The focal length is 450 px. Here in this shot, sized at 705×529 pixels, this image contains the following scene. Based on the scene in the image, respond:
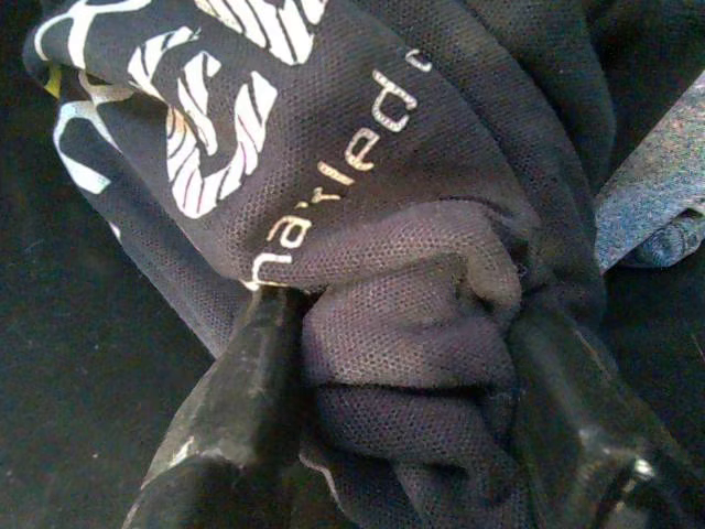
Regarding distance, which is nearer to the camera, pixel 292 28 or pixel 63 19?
pixel 292 28

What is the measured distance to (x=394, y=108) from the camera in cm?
7.0

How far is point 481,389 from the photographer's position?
0.245 feet

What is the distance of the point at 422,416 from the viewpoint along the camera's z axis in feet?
0.233

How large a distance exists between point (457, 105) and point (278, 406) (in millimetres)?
55

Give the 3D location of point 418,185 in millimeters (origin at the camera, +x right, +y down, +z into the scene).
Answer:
(11, -13, 78)

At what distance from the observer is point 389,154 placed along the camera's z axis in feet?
0.241

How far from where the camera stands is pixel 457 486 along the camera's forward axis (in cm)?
7.3

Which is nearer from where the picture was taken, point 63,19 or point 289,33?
point 289,33

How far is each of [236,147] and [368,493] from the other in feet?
0.215

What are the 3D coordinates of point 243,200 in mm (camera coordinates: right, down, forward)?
(-19, -11, 75)

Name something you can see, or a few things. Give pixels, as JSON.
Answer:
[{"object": "dark mesh garment", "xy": [364, 132]}]

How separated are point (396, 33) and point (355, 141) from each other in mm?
18

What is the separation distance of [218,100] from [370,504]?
0.246 ft

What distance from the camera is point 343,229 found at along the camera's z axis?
0.252 ft

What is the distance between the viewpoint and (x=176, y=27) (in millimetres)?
77

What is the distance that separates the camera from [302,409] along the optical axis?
0.071 m
